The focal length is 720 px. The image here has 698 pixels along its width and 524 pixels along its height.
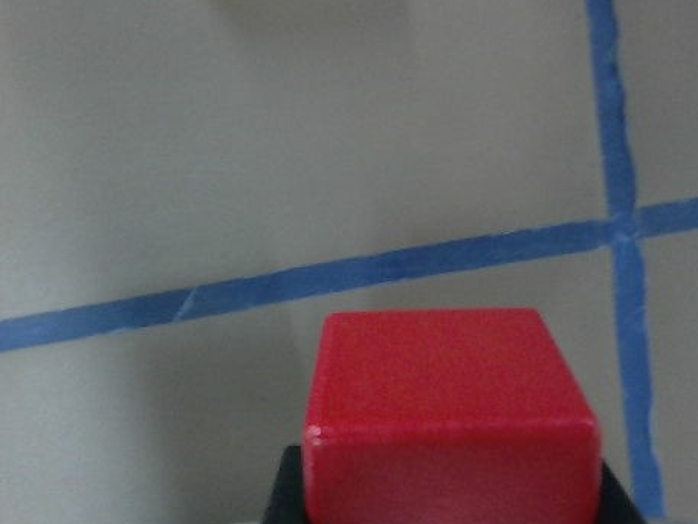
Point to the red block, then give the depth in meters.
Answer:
[448, 426], 0.124 meters

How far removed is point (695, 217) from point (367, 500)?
156 millimetres

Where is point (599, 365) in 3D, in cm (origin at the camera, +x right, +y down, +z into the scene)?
(8.3, 3.5, 23.6)

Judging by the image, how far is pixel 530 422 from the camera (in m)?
0.124

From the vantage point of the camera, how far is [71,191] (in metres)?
0.232

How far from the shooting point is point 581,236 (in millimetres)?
228

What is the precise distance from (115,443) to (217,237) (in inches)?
3.12

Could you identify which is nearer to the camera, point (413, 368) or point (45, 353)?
point (413, 368)

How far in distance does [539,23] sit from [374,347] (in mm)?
123

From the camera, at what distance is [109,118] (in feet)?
0.744

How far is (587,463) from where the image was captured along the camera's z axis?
0.125m

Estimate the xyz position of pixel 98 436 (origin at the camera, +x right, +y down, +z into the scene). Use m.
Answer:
(-0.084, 0.058, 0.249)

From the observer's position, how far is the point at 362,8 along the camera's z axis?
0.215 m

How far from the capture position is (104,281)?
0.238 meters

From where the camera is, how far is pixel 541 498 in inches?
4.96

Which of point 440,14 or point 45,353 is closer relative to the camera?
point 440,14

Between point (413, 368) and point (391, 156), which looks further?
point (391, 156)

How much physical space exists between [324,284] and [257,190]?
1.48 inches
